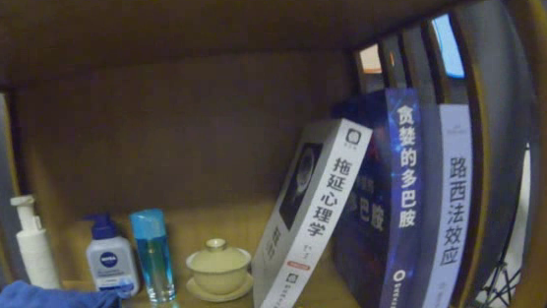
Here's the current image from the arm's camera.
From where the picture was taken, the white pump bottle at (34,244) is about 30.4 cm away.
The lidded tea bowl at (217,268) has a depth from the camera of 34.1 cm.
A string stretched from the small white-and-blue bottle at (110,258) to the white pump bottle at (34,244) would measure 10.4 cm.
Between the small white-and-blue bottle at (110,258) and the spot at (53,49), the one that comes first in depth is the spot at (53,49).
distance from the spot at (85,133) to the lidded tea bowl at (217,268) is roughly 28.2 cm
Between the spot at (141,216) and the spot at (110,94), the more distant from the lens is the spot at (110,94).
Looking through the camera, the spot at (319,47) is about 44.6 cm away.
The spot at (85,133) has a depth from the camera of 39.9 cm.
